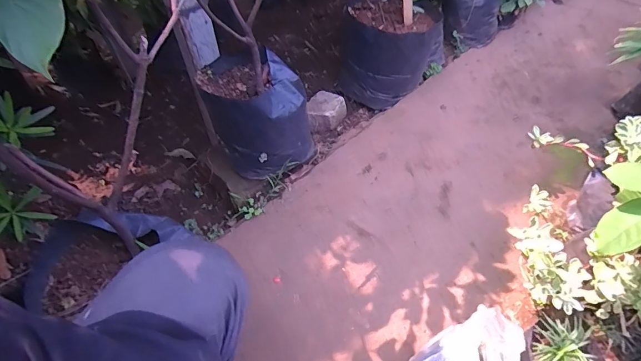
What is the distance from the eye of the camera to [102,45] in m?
1.247

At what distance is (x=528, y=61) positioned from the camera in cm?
118.1

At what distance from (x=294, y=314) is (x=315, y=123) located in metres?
0.523

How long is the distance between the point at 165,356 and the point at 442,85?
105.4cm

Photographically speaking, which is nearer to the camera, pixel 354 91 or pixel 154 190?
pixel 154 190

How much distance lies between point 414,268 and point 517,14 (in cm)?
95.2

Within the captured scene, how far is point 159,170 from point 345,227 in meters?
0.553

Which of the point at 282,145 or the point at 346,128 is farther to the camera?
the point at 346,128

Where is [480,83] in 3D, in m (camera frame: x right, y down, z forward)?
(0.477, -0.290, 1.116)

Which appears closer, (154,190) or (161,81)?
(154,190)

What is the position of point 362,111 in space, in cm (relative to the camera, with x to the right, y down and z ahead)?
(12.7, -21.0, 113.2)

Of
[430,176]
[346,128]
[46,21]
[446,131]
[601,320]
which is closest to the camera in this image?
[46,21]

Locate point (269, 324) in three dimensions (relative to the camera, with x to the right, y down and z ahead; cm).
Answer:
(-9.5, 26.6, 68.8)

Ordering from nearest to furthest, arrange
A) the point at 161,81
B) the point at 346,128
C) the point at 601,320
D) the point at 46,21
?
1. the point at 46,21
2. the point at 601,320
3. the point at 346,128
4. the point at 161,81

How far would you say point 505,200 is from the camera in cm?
85.0

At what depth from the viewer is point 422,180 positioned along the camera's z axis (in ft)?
2.946

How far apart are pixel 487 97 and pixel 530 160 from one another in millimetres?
250

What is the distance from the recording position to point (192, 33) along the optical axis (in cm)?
75.5

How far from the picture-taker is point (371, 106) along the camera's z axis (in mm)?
1115

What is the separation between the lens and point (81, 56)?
1.180 meters

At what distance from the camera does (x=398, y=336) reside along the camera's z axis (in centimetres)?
68.2

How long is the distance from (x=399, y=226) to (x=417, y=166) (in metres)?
0.173

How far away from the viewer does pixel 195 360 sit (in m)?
0.298
